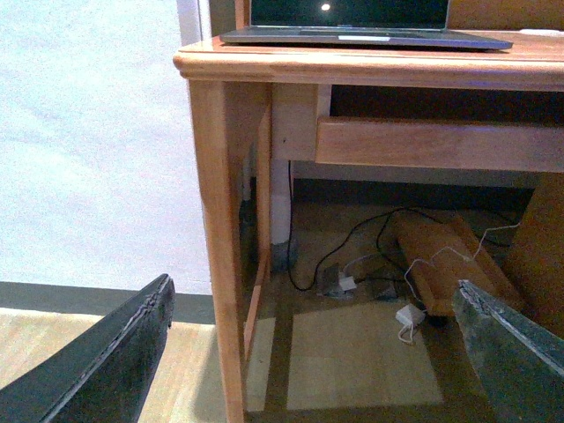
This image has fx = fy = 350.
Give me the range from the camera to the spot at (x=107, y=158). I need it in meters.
0.702

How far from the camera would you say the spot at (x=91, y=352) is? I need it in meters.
0.068

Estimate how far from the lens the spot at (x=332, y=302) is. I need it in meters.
1.016

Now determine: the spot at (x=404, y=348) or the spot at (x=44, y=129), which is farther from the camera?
spot at (x=404, y=348)

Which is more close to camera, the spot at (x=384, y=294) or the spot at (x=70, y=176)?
spot at (x=70, y=176)

